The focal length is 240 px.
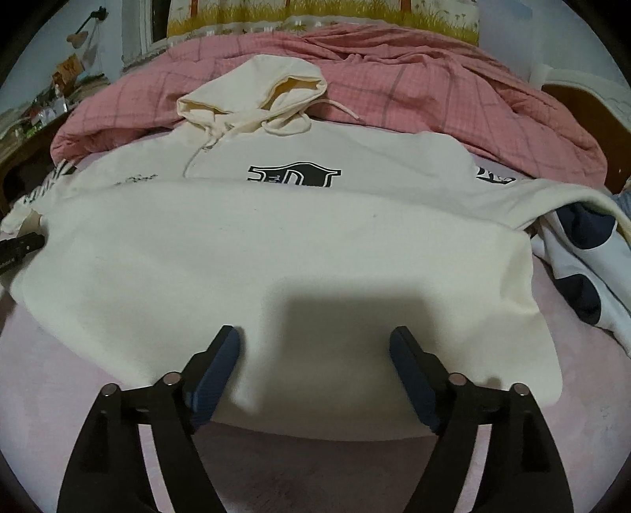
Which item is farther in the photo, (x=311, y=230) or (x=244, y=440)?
(x=311, y=230)

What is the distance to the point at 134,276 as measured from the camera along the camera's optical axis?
0.393 ft

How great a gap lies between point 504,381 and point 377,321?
0.09m

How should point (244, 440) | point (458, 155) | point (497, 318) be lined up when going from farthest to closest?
1. point (458, 155)
2. point (497, 318)
3. point (244, 440)

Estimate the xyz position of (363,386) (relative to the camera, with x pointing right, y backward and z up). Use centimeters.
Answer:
(2.2, -9.8, -5.4)

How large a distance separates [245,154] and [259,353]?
262mm

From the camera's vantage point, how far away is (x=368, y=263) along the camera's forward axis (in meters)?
0.13

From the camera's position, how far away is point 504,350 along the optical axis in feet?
0.33

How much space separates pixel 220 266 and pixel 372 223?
3.58 inches

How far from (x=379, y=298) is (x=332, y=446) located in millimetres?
77

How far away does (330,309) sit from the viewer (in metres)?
0.12

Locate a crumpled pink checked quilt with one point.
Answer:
[434,99]

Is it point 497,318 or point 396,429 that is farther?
point 497,318

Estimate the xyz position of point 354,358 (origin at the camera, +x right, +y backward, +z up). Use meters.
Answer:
(0.019, -0.106, -0.043)

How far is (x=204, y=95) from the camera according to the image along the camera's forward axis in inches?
13.44

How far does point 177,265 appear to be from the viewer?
125 mm

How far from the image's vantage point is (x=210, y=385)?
0.241 ft

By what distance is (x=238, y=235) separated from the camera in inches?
5.39
